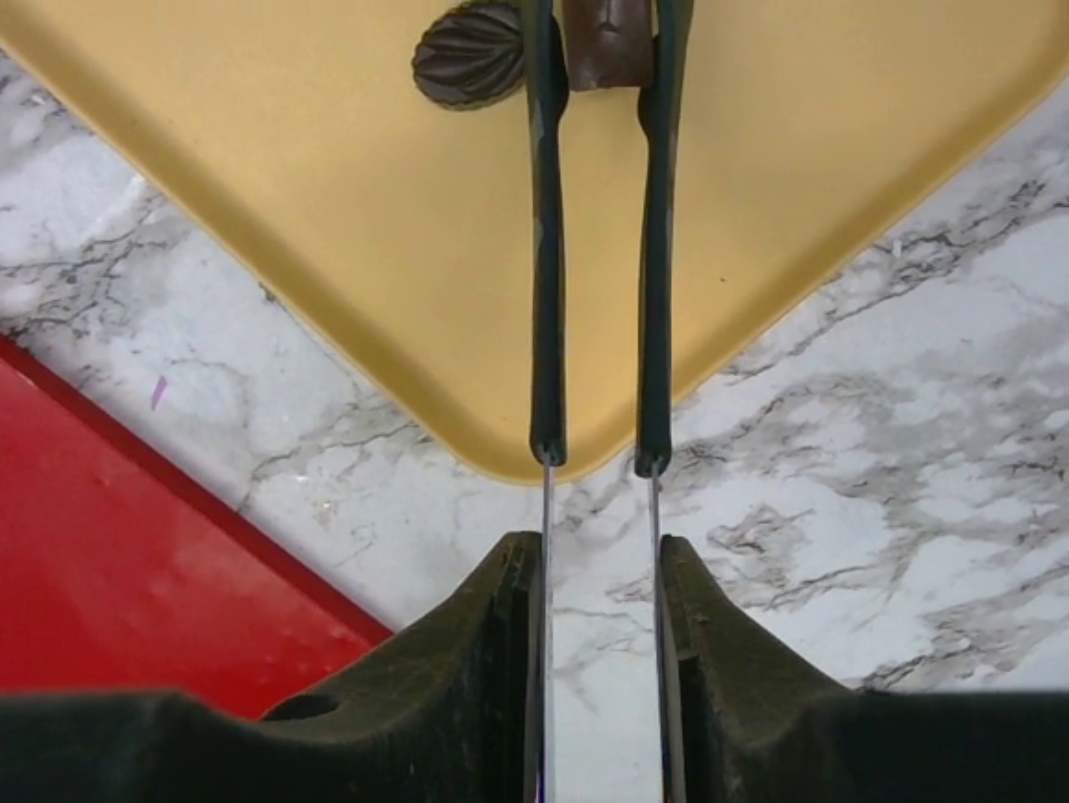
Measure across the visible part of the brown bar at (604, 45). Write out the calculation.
Actual size ≈ 1.7 cm
Edges: (566, 45), (651, 45)
Size in pixels = 651 - 566 = 85 px
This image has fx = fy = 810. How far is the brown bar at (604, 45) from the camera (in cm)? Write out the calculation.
Distance = focal length * actual size / size in pixels = 810 * 1.7 / 85 = 16.2 cm
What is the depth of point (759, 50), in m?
0.21
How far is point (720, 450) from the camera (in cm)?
26.4
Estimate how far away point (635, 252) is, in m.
0.23
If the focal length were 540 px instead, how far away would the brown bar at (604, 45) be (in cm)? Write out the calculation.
Distance = focal length * actual size / size in pixels = 540 * 1.7 / 85 = 10.8 cm
